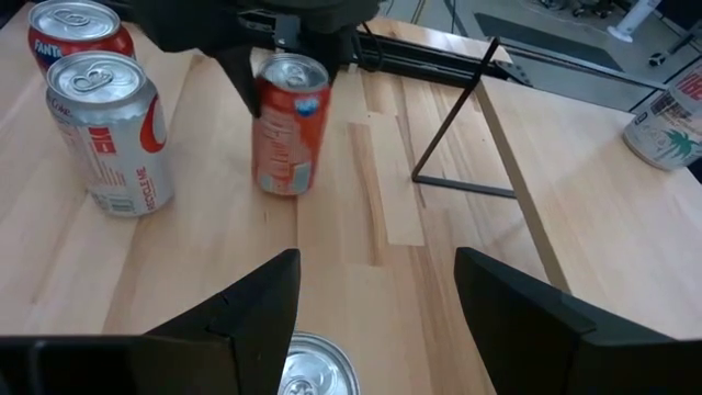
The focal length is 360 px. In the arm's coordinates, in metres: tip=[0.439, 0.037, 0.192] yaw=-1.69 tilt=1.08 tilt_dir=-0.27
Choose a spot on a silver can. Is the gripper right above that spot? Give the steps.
Silver can: at (318, 371)
Spot straight below the gripper: (326, 345)
Error right in the image ≈ -0.004 m
Error up in the image ≈ -0.012 m
Image right, in the arm's axes = (cos(yaw), sin(yaw)) = (cos(-1.69), sin(-1.69)) = (-0.119, -0.993)
Image up, in the arm's axes = (-sin(yaw), cos(yaw)) = (0.993, -0.119)
Move = error right × image right + error up × image up = -0.004 × (-0.119, -0.993) + (-0.012) × (0.993, -0.119) = (-0.011, 0.005) m
New position = tip + move = (0.439, 0.037) + (-0.011, 0.005) = (0.428, 0.042) m
Length of the move = √((-0.011)² + 0.005²) = 0.012 m
Lined up (within 0.02 m)? 0.012 < 0.02, so yes
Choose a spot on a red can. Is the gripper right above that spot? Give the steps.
Red can: at (74, 26)
Spot straight below the gripper: (326, 345)
Error right in the image ≈ -0.194 m
Error up in the image ≈ 0.199 m
Image right, in the arm's axes = (cos(yaw), sin(yaw)) = (cos(-1.69), sin(-1.69)) = (-0.119, -0.993)
Image up, in the arm's axes = (-sin(yaw), cos(yaw)) = (0.993, -0.119)
Move = error right × image right + error up × image up = -0.194 × (-0.119, -0.993) + 0.199 × (0.993, -0.119) = (0.221, 0.169) m
New position = tip + move = (0.439, 0.037) + (0.221, 0.169) = (0.660, 0.206) m
Length of the move = √(0.221² + 0.169²) = 0.278 m
Lined up (within 0.02 m)? 0.278 ≥ 0.02, so no
